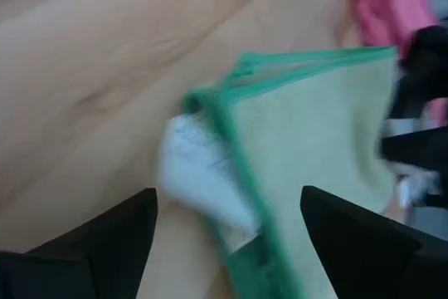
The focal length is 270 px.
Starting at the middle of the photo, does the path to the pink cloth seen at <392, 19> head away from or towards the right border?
Towards
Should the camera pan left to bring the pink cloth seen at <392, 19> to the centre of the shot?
No
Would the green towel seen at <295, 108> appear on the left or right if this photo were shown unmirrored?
Right
